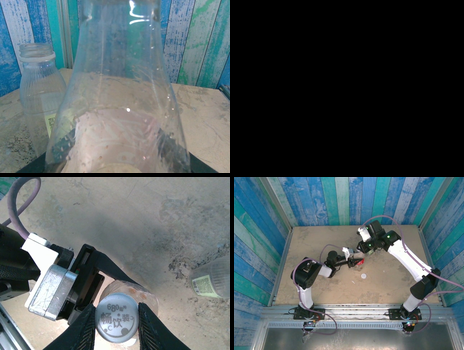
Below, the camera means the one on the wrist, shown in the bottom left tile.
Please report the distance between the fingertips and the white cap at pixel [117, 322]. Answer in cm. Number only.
1.0
